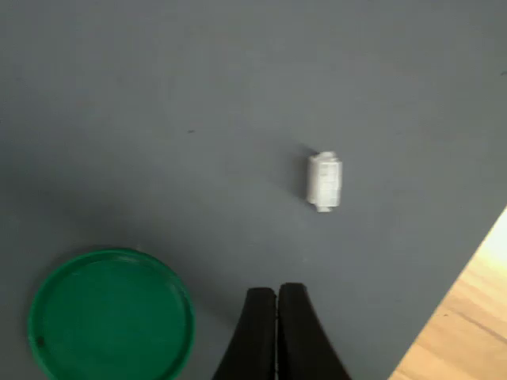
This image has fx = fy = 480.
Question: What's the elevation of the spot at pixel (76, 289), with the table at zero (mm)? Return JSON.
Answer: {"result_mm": 0}

